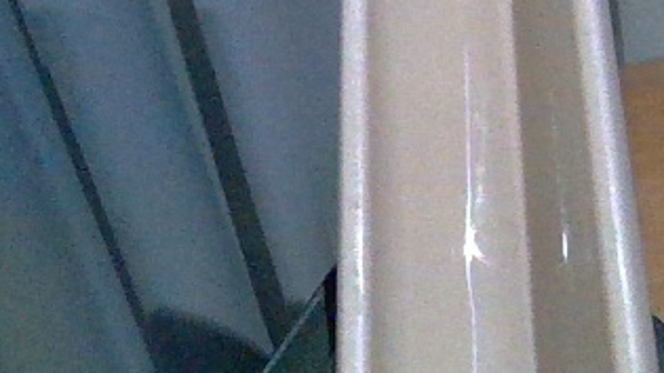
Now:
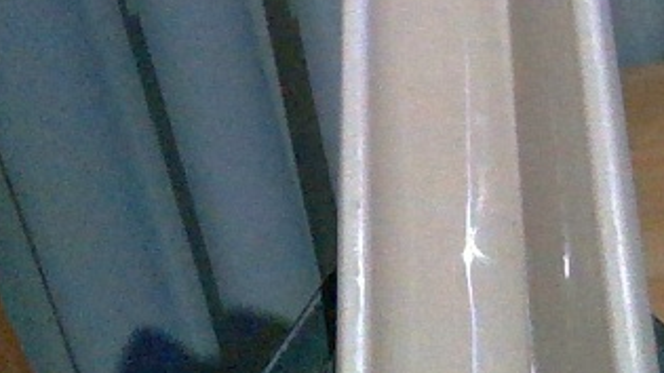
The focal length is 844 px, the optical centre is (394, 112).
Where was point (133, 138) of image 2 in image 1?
[60, 192]
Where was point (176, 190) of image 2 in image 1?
[108, 241]
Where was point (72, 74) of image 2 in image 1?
out of view
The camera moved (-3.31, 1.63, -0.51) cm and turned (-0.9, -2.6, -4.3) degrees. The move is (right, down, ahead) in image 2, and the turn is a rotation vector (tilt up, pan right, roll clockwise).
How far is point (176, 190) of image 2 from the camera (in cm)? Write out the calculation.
Match in image 1: (108, 241)
Lens distortion: small
Corrected for the turn = (108, 241) rotated by (0.9, 2.6, 4.3) degrees = (142, 206)
Shift in x = 142 - 176 = -34 px
Pixels from centre = 142 - 394 = -252 px
Depth = (focal length * move right - pixels from centre * move ahead) / shift = (844 * (-3.31) - (-252) * (-0.51)) / (-34) = (-2793.64 - 128.52) / (-34) = -2922.16 / (-34) = 85.9 cm
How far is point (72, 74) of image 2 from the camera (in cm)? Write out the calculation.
Match in image 1: out of view, so can't triangulate
Depth ≈ 75.8 cm
